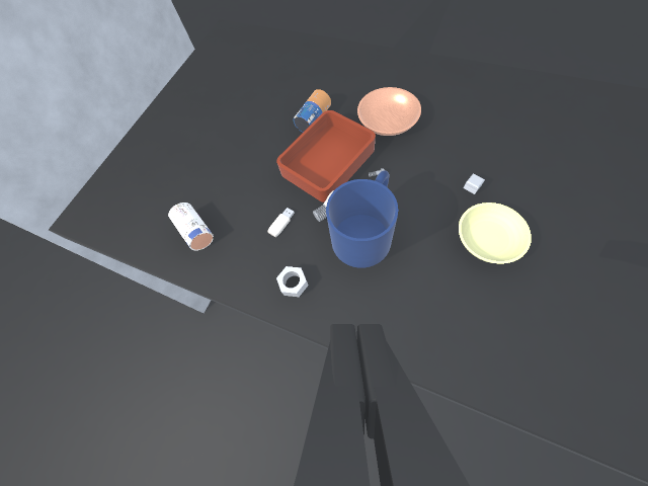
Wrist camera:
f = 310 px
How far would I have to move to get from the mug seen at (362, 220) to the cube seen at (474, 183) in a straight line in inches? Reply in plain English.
It comes to 5.9 inches.
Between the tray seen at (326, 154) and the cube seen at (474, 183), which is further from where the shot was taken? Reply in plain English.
the tray
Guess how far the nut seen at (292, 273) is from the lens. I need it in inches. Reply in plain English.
Roughly 15.3 inches from the viewpoint.
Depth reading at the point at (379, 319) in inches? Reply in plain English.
Roughly 14.3 inches.
